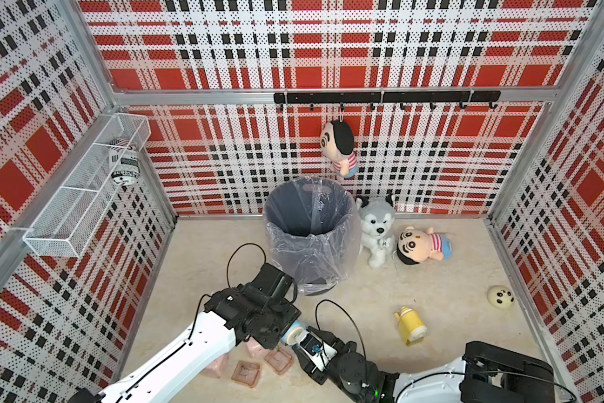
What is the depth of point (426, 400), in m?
0.57
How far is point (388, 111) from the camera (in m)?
0.97
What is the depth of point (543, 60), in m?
0.87
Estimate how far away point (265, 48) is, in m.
0.84
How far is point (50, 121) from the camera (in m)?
0.72
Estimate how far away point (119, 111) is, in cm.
91.7
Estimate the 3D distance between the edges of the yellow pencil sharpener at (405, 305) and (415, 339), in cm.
8.9
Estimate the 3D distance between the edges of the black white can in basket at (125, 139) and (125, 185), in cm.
13.8
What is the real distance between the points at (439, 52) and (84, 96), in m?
0.88
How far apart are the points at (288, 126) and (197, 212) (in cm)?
50.5
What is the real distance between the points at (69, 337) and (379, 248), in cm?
82.4
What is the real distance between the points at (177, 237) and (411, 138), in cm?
85.5
